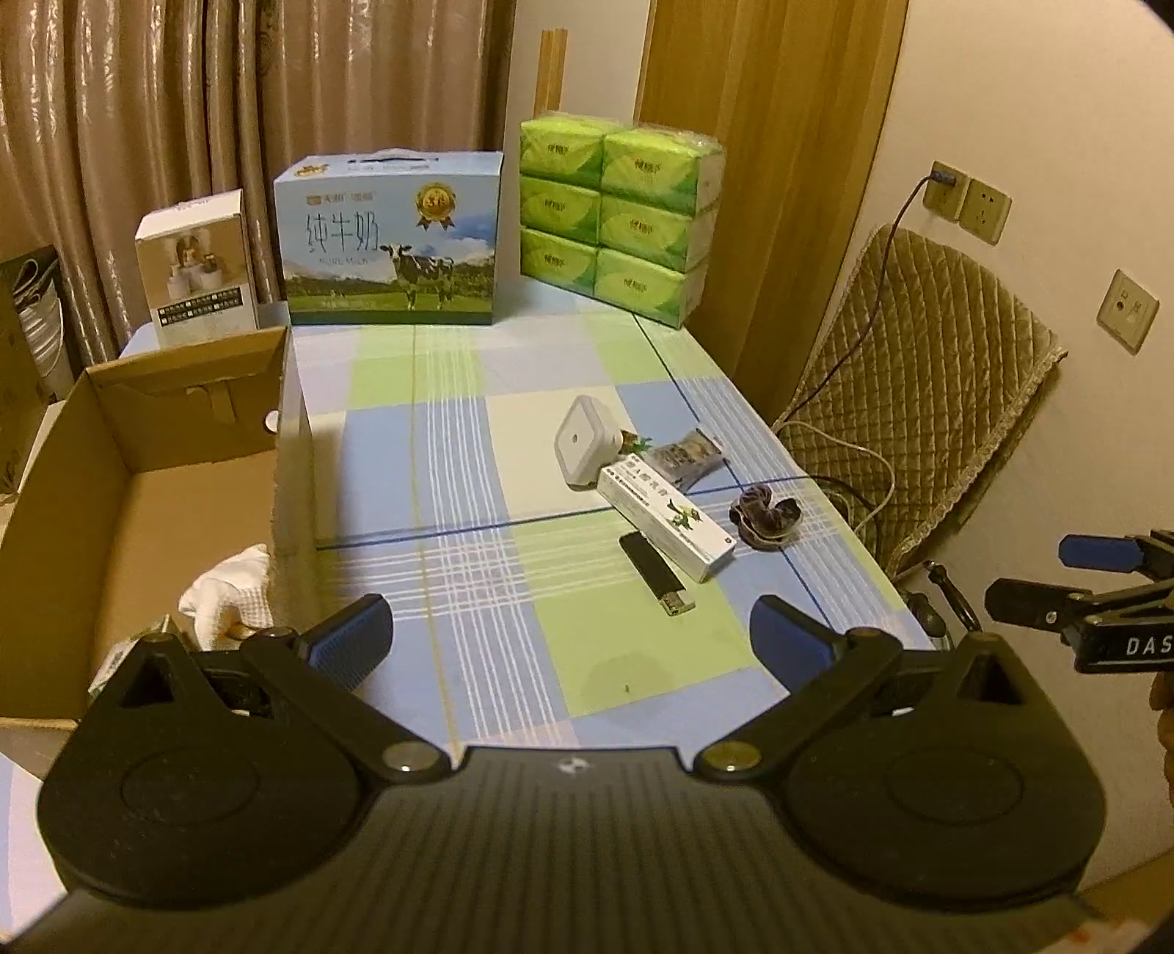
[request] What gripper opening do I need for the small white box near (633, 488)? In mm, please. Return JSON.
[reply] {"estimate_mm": 46}
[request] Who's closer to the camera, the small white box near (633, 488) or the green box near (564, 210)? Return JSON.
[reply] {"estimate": "small white box"}
